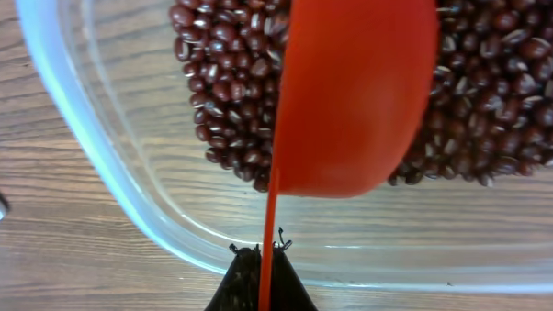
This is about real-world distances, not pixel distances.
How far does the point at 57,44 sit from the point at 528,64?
7.57 inches

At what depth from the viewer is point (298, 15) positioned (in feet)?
0.284

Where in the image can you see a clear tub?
(116,166)

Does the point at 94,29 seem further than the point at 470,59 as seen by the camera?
Yes

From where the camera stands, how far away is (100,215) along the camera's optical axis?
21.4cm

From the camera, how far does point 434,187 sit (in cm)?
16.3

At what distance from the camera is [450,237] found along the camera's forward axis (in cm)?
18.2

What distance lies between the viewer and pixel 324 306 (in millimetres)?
245

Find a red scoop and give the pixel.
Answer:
(354, 94)

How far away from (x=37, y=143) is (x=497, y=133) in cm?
23.7

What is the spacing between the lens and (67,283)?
28.4 centimetres

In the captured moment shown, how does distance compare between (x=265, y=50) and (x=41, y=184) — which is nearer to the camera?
(x=265, y=50)

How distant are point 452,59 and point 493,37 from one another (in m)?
0.012

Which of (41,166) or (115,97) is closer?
(115,97)

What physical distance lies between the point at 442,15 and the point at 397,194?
0.332ft

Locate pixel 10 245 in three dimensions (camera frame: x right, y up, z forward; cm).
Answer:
(-23.7, -8.0, 25.6)

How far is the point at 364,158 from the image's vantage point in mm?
97

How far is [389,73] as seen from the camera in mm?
90

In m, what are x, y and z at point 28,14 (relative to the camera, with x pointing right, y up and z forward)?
(-0.115, 0.066, 0.134)
